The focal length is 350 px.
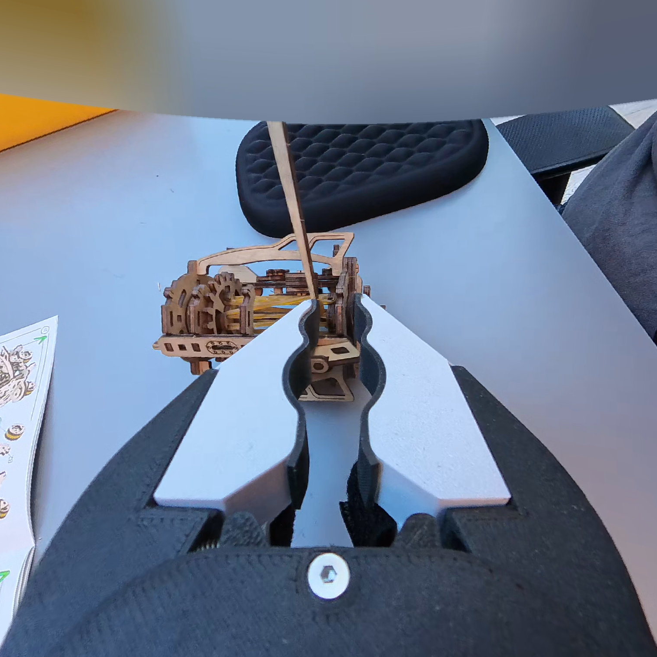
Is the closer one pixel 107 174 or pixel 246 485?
pixel 246 485

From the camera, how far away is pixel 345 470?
17.8 centimetres

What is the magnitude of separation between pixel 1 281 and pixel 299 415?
34.6cm

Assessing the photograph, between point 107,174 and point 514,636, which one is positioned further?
point 107,174

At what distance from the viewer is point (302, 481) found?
0.257 ft

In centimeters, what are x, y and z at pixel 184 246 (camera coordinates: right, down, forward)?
(-11.0, -6.3, 27.3)

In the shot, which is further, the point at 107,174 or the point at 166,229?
the point at 107,174

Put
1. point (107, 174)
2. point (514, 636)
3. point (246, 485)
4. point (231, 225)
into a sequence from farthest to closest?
point (107, 174) → point (231, 225) → point (246, 485) → point (514, 636)

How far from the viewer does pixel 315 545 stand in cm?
16.6

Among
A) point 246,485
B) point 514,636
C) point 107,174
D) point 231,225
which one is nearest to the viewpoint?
point 514,636

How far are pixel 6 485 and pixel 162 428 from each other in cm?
20.8

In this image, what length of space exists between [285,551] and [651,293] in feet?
0.828

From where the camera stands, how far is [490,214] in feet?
0.748

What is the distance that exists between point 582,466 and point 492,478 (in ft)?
0.423

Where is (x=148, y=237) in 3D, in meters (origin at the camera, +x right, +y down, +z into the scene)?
(-0.144, -0.073, 0.286)

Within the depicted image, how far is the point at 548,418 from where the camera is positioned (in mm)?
168

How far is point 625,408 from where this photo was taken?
0.163m

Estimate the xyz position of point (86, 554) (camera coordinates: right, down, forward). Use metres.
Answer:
(-0.039, 0.036, 0.057)

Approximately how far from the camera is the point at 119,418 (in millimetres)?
218

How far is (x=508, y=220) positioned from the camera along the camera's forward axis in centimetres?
22.2

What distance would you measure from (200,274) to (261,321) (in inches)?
1.55

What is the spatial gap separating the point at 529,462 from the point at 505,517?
14 mm

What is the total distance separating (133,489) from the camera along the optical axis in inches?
2.63
